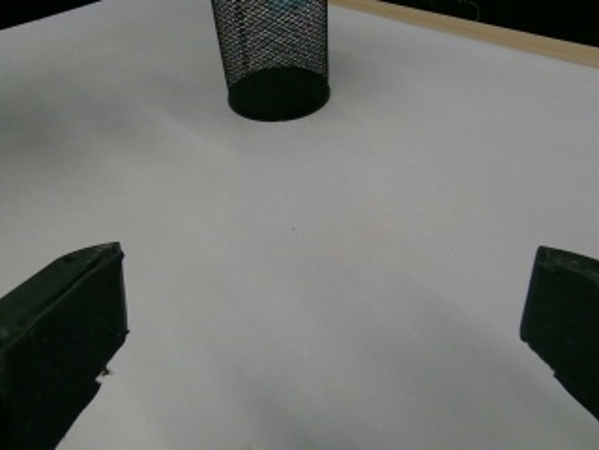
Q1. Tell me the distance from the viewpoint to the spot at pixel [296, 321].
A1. 18.5 cm.

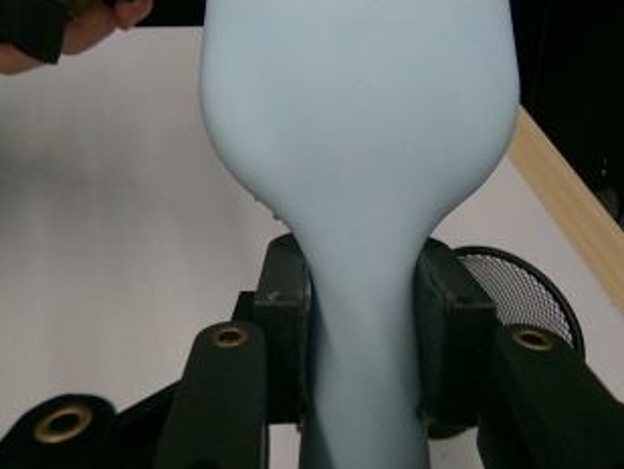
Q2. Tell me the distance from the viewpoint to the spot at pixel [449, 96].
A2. 8.3 cm.

